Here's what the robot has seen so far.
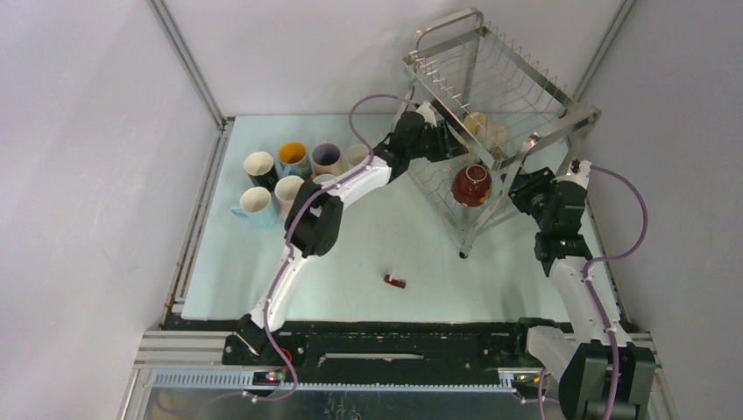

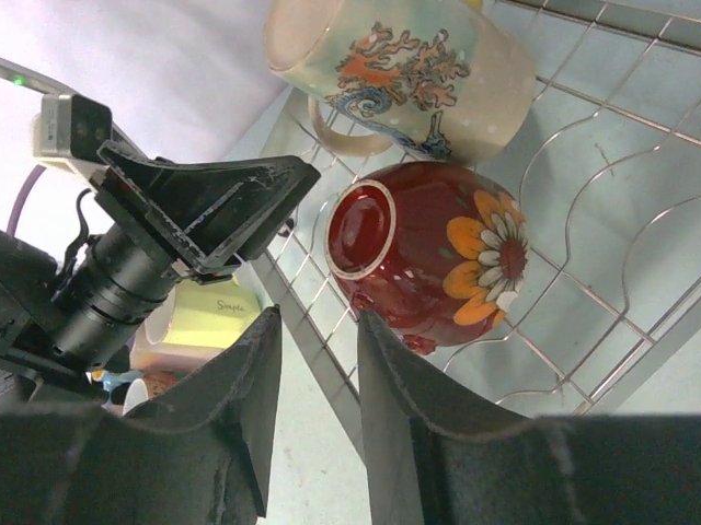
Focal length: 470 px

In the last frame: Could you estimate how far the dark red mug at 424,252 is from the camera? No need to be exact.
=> about 0.23 m
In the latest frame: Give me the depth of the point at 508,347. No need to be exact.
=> about 0.32 m
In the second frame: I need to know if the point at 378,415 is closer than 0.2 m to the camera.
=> yep
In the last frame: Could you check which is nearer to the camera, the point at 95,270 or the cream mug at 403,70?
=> the cream mug at 403,70
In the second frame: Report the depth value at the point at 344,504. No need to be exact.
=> about 0.40 m
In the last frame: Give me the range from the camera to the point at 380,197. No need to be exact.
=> about 0.25 m
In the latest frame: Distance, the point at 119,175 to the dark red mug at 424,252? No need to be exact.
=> about 0.18 m
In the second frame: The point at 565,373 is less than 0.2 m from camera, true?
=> nope
